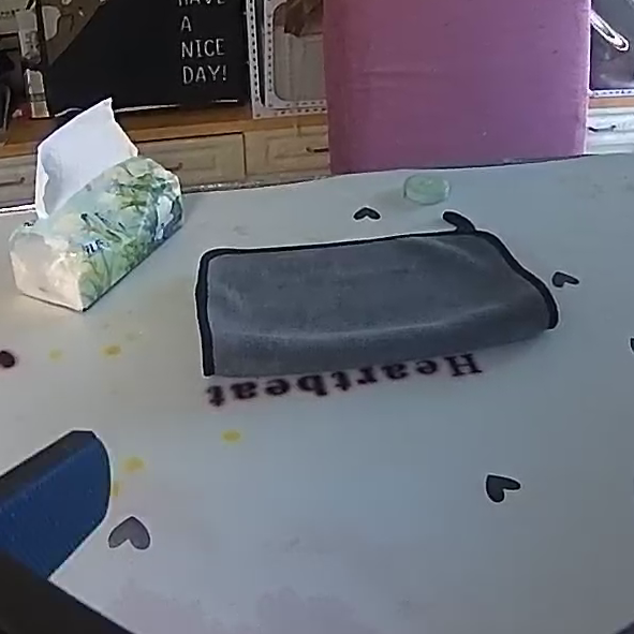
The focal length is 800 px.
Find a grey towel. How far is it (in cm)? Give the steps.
Location: (369, 299)
Opposite edges: (199, 324), (528, 271)
Apparent span = sqrt((528 - 199)^2 + (324 - 271)^2) = 333 px
Actual span: about 29.4 cm
Depth = focal length * actual span / apparent span = 800 * 29.4 / 333 = 70.6 cm
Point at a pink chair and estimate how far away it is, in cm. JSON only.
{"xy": [456, 67], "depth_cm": 208.5}
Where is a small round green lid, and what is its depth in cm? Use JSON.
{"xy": [427, 187], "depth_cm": 89.6}
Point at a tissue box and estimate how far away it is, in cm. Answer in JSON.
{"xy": [98, 241], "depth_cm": 68.4}
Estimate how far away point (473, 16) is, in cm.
204.2
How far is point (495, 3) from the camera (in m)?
2.046
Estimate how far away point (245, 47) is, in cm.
224.8
